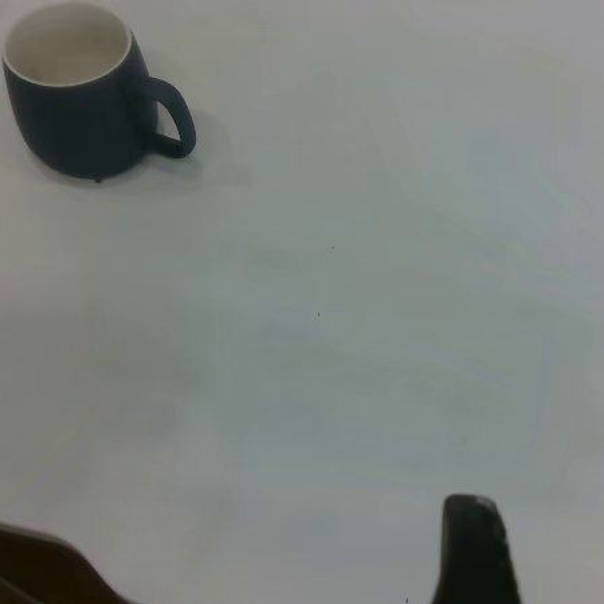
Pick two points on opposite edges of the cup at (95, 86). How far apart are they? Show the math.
True span ≈ 9.3 cm
Endpoints: (12, 111), (148, 72)
Apparent span = √((148 − 12)² + (111 − 72)²) = 141 px
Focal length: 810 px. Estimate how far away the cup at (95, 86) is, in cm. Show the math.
Depth = focal length × true span / apparent span = 810 × 9.3 / 141 = 53.4 cm
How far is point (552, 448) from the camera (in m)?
0.489
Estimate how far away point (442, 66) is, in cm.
64.4
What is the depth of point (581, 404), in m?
0.504
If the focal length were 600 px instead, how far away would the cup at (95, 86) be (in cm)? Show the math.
Depth = focal length × true span / apparent span = 600 × 9.3 / 141 = 39.6 cm
